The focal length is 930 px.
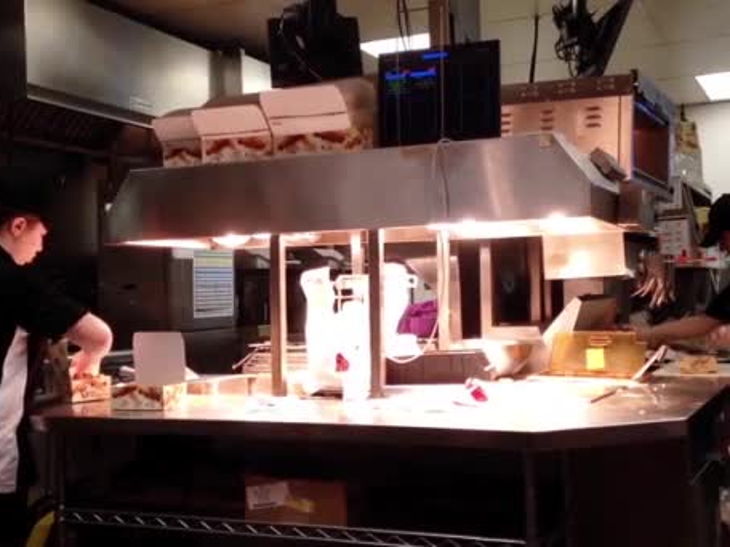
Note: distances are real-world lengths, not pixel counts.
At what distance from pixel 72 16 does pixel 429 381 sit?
2719 millimetres

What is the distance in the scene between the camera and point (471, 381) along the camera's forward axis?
7.24 feet

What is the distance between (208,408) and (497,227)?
0.89m

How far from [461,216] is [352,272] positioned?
0.64 meters

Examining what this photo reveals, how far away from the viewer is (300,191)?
2.19 m

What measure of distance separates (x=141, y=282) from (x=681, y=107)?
194 inches

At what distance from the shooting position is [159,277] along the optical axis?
4.81 metres

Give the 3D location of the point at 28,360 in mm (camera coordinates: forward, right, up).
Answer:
(2214, -816, -211)

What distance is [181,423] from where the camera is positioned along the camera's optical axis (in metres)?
1.90

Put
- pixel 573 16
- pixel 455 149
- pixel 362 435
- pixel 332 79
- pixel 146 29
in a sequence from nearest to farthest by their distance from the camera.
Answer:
pixel 362 435 → pixel 455 149 → pixel 332 79 → pixel 573 16 → pixel 146 29

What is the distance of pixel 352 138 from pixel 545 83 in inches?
44.8

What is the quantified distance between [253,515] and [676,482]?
972 millimetres

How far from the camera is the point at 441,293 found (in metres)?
2.62

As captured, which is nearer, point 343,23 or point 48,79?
point 343,23

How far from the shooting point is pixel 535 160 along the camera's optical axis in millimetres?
1976

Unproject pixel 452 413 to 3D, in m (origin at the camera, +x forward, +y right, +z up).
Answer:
(1.87, 0.17, -0.28)

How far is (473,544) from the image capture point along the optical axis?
176 centimetres

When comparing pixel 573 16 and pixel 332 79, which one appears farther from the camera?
pixel 573 16

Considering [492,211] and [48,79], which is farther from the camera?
[48,79]

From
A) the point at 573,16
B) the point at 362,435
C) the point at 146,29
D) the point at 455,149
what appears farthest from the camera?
the point at 146,29

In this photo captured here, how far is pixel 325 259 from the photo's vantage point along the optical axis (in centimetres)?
523

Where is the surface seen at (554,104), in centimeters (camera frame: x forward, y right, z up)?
(311, 63, 56)

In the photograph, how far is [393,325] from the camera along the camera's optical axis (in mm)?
2455
